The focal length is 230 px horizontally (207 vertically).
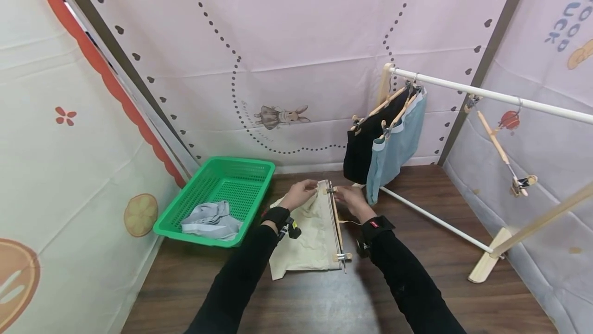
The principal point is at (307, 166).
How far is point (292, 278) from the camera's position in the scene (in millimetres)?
600

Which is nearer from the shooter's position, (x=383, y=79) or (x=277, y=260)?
(x=383, y=79)

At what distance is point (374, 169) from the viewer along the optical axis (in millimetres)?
525

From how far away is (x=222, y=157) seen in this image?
0.847 metres

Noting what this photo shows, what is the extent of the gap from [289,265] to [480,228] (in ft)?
1.835

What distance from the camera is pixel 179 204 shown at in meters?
0.711

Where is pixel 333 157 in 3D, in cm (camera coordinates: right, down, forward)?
(9.7, -4.0, 85.8)

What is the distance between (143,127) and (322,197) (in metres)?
0.586

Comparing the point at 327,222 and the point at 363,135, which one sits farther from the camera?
the point at 327,222

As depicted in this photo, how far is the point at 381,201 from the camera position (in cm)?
75.3

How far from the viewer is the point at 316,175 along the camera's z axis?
35.41 inches

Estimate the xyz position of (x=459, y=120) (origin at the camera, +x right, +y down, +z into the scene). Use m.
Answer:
(0.499, -0.171, 0.743)

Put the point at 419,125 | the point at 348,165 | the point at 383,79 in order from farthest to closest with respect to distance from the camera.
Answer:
the point at 419,125 → the point at 348,165 → the point at 383,79

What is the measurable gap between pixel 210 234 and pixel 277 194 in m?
0.255

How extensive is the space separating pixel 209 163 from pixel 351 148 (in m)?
0.547

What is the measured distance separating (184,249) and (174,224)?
0.102 m

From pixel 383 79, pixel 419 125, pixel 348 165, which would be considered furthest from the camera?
pixel 419 125

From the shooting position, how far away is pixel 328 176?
89.9 centimetres

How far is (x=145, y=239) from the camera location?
2.094 feet

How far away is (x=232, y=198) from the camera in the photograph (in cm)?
81.3

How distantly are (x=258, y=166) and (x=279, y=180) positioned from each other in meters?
0.107

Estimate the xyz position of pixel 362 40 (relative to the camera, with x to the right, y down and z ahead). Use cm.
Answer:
(13.8, -36.4, 58.1)
